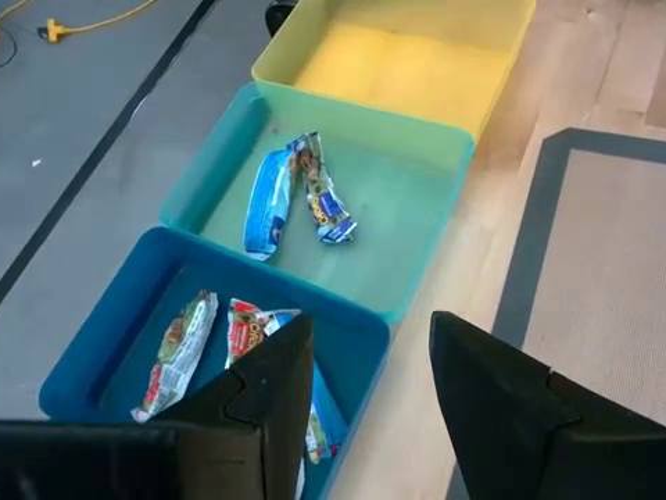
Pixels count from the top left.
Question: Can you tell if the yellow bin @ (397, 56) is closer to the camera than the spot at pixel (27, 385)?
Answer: Yes

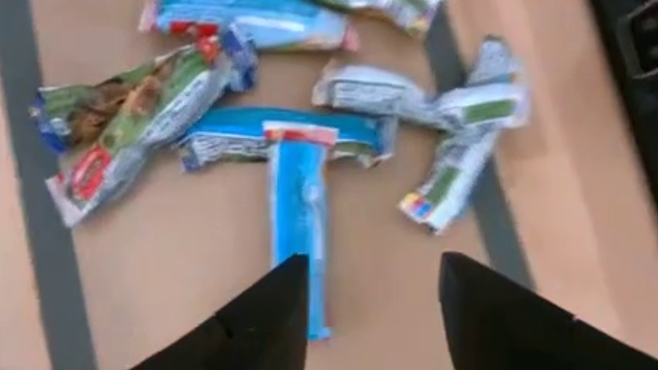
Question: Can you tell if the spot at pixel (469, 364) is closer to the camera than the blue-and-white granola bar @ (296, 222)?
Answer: Yes

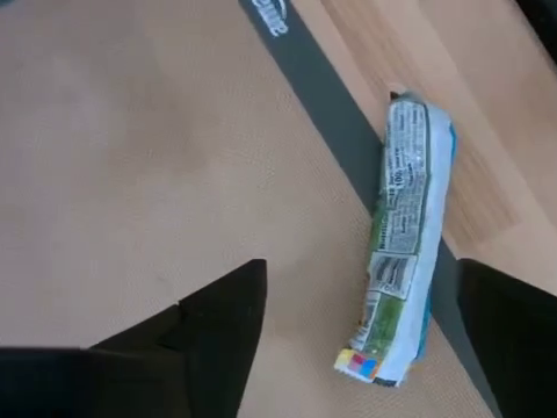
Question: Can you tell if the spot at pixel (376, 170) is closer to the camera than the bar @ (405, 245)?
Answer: No

